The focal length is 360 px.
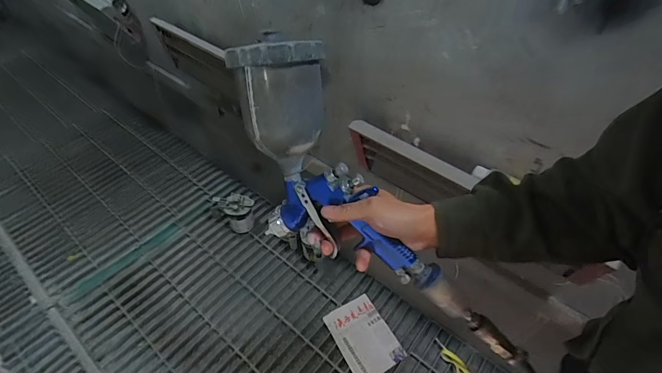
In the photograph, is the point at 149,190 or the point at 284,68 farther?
the point at 149,190

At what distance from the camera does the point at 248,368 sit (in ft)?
4.134

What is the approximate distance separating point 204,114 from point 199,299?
86.5 centimetres

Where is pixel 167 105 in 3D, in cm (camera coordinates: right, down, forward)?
(-85.7, -42.3, 190.3)

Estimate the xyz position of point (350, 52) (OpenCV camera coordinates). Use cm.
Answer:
(5.1, -35.6, 95.7)

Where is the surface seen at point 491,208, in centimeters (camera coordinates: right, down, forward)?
(17.4, 2.4, 39.2)

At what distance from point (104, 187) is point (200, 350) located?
1.010 meters

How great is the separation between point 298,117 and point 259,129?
4.4cm

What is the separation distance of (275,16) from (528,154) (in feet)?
2.486

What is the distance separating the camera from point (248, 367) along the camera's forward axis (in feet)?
4.146

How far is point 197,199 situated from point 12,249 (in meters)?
0.774

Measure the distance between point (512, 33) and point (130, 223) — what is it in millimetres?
1648

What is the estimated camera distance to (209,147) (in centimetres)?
194.0

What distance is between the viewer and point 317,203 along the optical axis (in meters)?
0.433

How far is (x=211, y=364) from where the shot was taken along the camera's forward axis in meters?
1.271

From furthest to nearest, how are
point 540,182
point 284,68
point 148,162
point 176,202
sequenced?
point 148,162
point 176,202
point 540,182
point 284,68

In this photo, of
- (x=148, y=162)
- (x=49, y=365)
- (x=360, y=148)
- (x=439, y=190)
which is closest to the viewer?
(x=439, y=190)

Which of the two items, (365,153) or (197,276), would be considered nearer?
(365,153)

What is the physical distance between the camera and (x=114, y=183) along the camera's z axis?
1814 millimetres

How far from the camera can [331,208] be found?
0.413 meters

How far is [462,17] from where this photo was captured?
2.234ft

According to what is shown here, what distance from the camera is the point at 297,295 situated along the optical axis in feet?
4.700

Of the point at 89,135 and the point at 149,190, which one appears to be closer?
the point at 149,190
